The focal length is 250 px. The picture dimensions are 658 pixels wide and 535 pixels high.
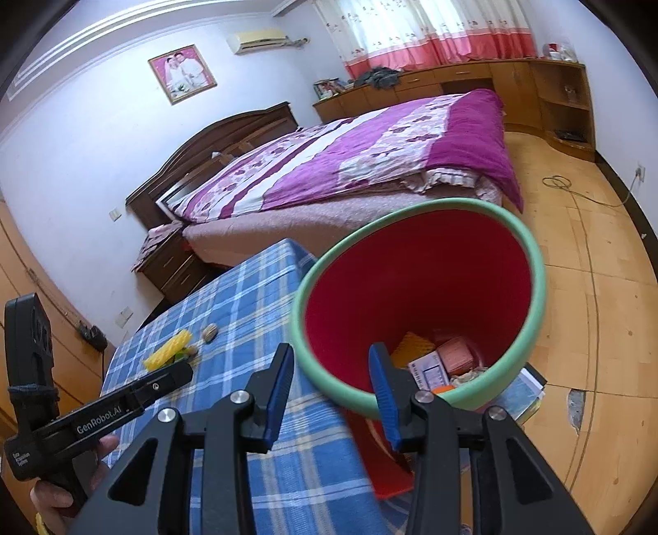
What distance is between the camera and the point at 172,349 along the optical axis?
273 mm

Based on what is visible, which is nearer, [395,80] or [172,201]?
[172,201]

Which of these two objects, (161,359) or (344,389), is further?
(161,359)

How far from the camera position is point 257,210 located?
1024 mm

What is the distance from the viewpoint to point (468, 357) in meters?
0.325

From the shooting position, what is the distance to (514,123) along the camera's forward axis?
5.165 feet

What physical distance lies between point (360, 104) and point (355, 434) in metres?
3.264

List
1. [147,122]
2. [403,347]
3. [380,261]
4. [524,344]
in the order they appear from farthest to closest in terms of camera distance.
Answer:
[147,122]
[403,347]
[380,261]
[524,344]

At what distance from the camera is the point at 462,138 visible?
1.603ft

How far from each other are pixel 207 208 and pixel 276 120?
61.83 inches

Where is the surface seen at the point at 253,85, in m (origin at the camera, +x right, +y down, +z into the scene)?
(-0.863, -2.254, 2.081)

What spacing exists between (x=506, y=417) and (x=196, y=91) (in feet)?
9.296

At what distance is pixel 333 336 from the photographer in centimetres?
28.6

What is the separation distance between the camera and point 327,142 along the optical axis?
139.1 cm

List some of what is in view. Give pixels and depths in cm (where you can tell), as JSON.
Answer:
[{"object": "cable", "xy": [575, 194]}, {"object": "pink packet", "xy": [454, 354], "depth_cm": 34.0}]

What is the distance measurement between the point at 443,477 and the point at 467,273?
29.0cm

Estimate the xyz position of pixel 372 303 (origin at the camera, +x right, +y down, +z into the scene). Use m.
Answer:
(0.058, 0.023, 0.342)

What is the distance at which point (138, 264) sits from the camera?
1463 millimetres
